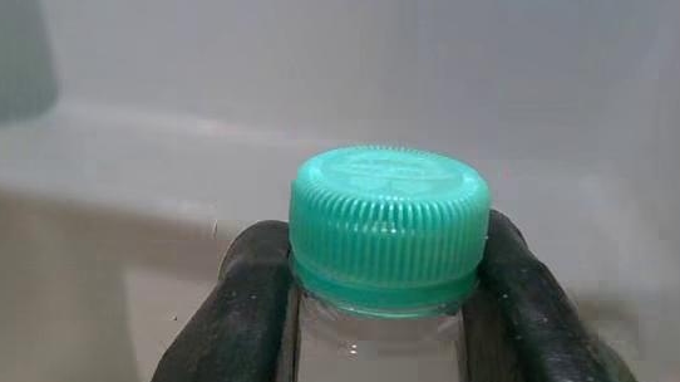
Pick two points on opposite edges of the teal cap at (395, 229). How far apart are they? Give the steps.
True size: about 3.0 cm
Endpoints: (289, 220), (486, 237)
Size in pixels = sqrt((486 - 289)^2 + (237 - 220)^2) = 198 px
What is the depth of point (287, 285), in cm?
7.3
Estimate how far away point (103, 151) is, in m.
0.22
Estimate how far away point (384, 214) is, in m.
0.07
